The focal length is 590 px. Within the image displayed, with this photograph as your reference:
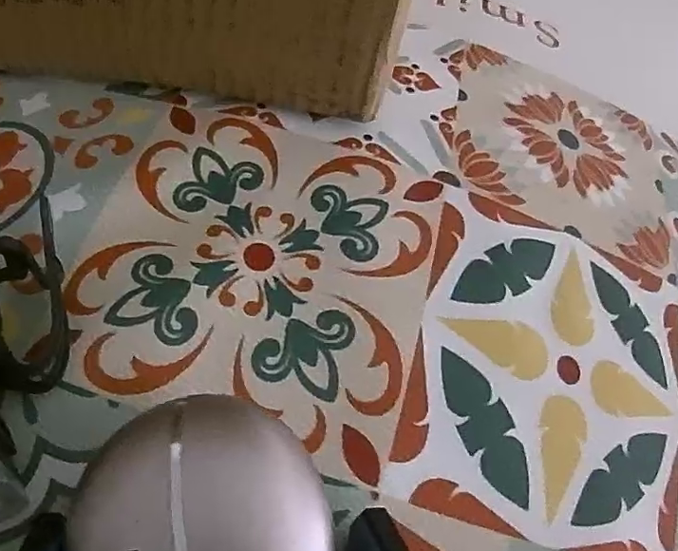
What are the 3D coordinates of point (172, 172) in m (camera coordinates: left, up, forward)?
(0.047, 0.031, 0.165)

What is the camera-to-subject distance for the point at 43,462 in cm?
11.5

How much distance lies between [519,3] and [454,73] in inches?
3.78

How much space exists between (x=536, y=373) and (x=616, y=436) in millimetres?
30

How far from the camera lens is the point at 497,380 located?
14.9 cm

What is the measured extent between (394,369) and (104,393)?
7.1 centimetres

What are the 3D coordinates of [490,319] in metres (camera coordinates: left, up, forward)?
(-0.042, -0.011, 0.159)

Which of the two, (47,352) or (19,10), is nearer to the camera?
(47,352)

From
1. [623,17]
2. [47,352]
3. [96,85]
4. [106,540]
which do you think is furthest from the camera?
[623,17]

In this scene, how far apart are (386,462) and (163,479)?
0.057 meters

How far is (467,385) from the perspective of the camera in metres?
0.147

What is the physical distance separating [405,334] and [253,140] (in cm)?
7.7

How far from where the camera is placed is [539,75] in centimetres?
23.4

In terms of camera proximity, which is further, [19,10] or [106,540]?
[19,10]

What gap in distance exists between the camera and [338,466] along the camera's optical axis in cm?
12.8

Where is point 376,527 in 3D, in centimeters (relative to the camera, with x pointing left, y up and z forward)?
(-0.8, -4.5, 9.9)

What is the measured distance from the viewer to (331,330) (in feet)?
0.482

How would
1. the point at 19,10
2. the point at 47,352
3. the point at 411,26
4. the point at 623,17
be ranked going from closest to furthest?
the point at 47,352 → the point at 19,10 → the point at 411,26 → the point at 623,17

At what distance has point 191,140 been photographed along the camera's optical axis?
6.84 inches

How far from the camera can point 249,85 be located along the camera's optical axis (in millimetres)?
177

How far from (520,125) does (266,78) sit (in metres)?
0.097

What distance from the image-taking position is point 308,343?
5.67 inches

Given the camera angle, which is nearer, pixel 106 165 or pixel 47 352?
pixel 47 352
